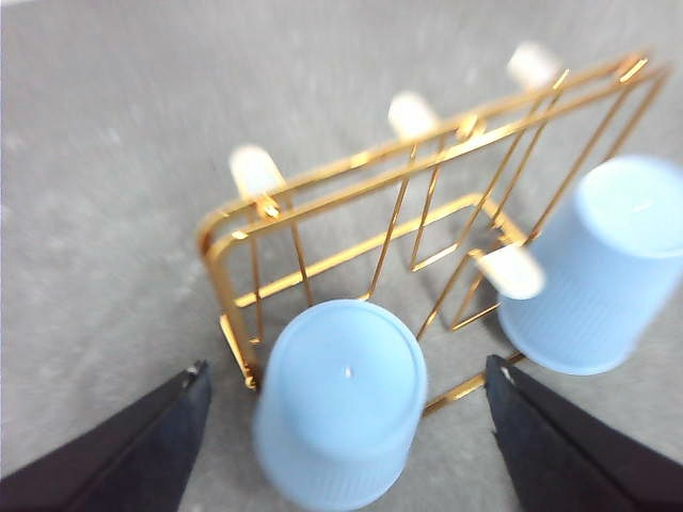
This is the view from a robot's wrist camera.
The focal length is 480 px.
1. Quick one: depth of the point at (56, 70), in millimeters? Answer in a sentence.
That's 449mm.
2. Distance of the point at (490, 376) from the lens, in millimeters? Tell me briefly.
Depth: 120mm.
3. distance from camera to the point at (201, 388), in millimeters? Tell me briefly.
Close to 115mm.
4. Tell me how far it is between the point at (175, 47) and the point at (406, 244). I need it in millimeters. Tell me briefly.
Close to 305mm.
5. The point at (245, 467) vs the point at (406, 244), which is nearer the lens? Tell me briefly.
Looks like the point at (245, 467).
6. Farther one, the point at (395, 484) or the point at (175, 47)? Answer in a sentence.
The point at (175, 47) is further away.
